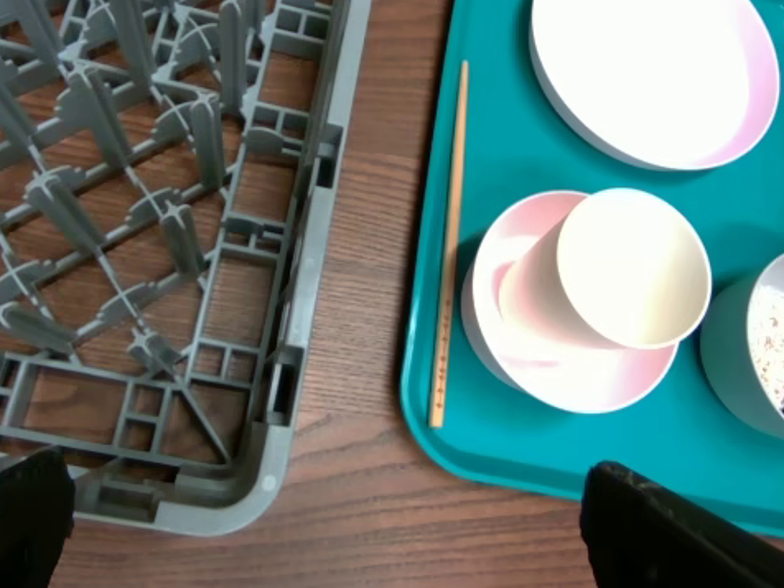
Say the tray at (765, 206) is blown leftward. Does it drift toward the edge or the middle of the image? The middle
Which way should I slide the picture under the crop box to centre the white cup, left or right? Left
If the camera swivels sideways, in which direction, left or right, does the tray at (765, 206) get centred before it is lost? Right
